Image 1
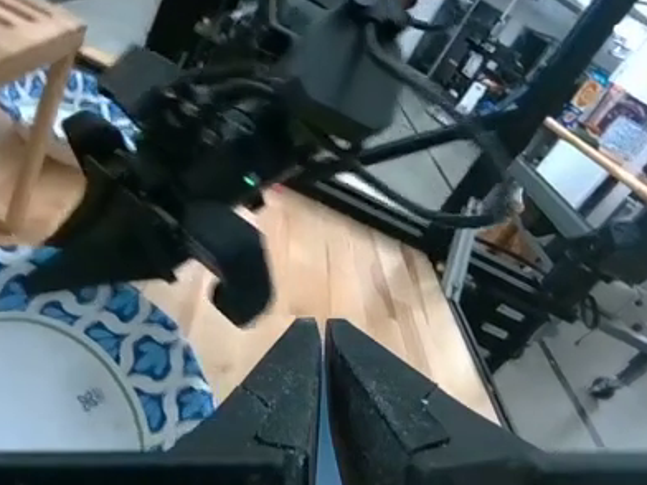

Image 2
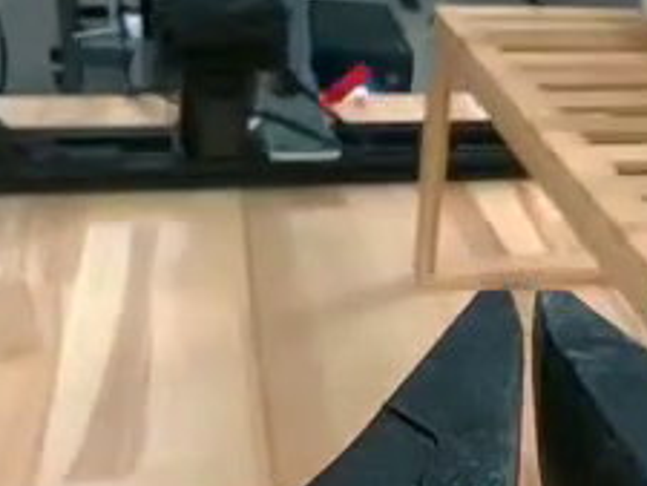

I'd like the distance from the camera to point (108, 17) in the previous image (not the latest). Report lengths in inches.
133.0
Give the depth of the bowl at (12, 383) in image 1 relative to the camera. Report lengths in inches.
10.4
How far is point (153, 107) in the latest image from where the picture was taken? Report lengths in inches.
31.7
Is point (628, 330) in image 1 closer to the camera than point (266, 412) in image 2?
Nope.
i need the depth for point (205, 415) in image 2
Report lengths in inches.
18.3
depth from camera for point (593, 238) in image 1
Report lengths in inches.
32.7
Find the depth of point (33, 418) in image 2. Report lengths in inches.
18.1
